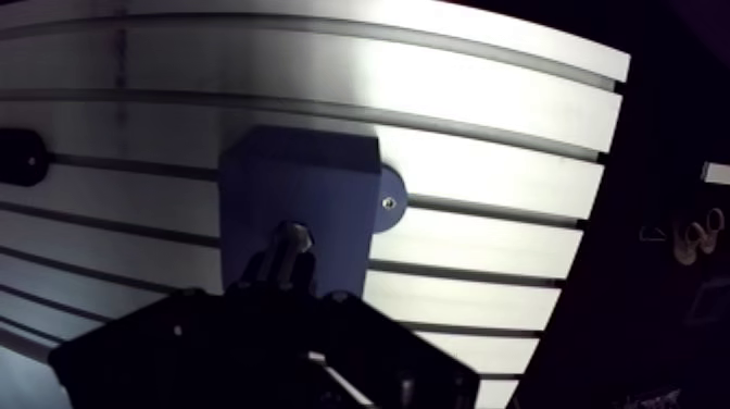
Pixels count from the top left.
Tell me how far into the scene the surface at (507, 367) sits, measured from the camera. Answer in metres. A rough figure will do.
~0.32 m
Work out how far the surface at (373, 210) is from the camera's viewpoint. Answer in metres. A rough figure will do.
~0.19 m
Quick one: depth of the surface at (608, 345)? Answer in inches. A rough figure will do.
~61 in
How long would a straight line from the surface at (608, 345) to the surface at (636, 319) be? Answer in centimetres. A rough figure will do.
~17 cm
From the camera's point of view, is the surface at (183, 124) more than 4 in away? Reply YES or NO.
YES
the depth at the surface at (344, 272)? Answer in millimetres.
~202 mm
